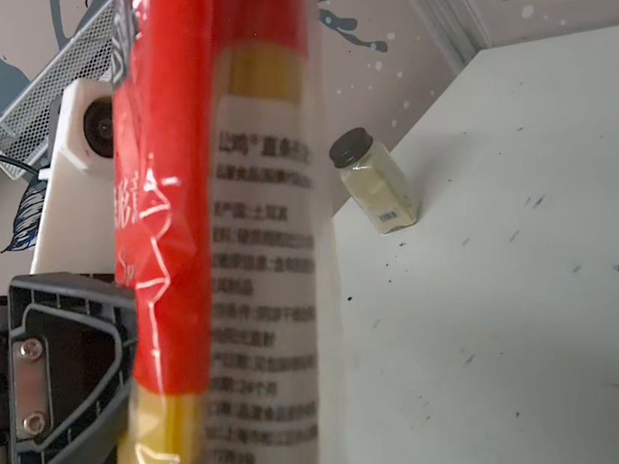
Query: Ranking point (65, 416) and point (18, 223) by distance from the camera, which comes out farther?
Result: point (18, 223)
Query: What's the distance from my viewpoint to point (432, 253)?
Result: 0.533 meters
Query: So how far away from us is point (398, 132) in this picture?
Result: 0.790 meters
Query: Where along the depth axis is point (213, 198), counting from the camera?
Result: 0.085 meters
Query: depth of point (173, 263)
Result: 0.079 meters
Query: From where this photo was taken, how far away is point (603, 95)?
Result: 0.555 meters
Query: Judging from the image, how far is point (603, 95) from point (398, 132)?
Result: 0.272 meters
